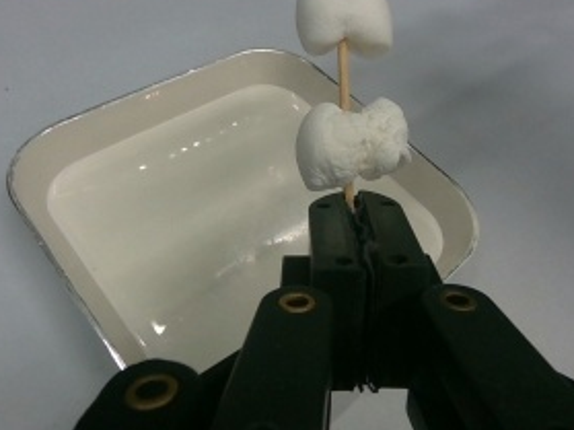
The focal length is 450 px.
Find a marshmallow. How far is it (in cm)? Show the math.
Position in the image: (342, 11)
Endpoints: (296, 13), (389, 17)
Span in the image = sqrt((389 - 296)^2 + (17 - 13)^2) = 93 px
Physical span: about 2.1 cm
Depth = focal length * physical span / span in the image = 450 * 2.1 / 93 = 10.2 cm
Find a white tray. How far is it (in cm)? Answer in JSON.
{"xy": [161, 198], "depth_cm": 19.1}
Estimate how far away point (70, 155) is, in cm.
19.0
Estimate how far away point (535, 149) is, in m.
0.251
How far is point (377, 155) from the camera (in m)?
0.088
